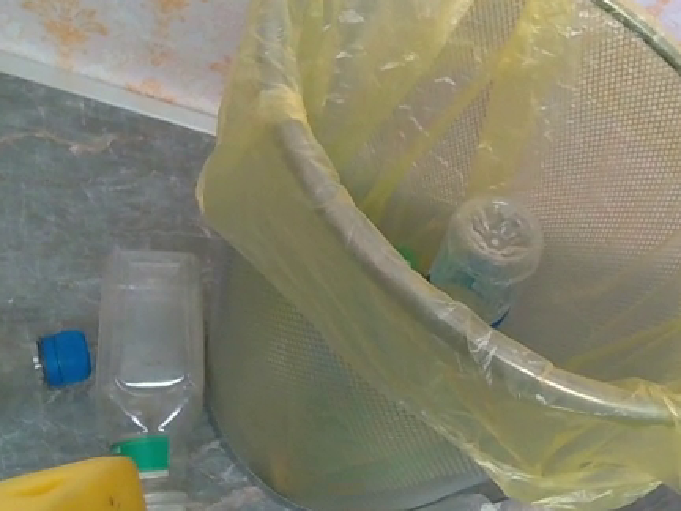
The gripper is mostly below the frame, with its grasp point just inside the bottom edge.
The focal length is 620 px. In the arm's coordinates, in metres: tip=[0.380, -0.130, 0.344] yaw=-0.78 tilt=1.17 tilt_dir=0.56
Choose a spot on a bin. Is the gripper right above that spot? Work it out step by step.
Bin: pixel (284, 398)
Spot straight below the gripper: below the picture
Offset right in the picture ≈ 0.021 m
Offset up in the picture ≈ 0.105 m
Picture right, in the arm's axes = (cos(yaw), sin(yaw)) = (cos(-0.78), sin(-0.78)) = (0.711, -0.703)
Picture up, in the arm's axes = (-sin(yaw), cos(yaw)) = (0.703, 0.711)
Move = offset right · picture right + offset up · picture up = 0.021 · (0.711, -0.703) + 0.105 · (0.703, 0.711) = (0.089, 0.060) m
New position = tip + move = (0.380, -0.130) + (0.089, 0.060) = (0.469, -0.070) m
Distance to move = √(0.089² + 0.060²) = 0.107 m
Lined up (within 0.02 m)? 0.107 ≥ 0.02, so no
